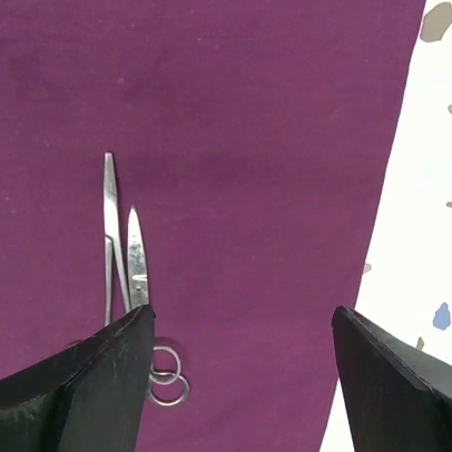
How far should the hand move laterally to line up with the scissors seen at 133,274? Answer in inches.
It's 2.4 in to the left.
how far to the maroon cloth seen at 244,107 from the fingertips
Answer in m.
Around 0.112 m, I'd say.
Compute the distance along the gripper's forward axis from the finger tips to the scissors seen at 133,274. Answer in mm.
68 mm or so.
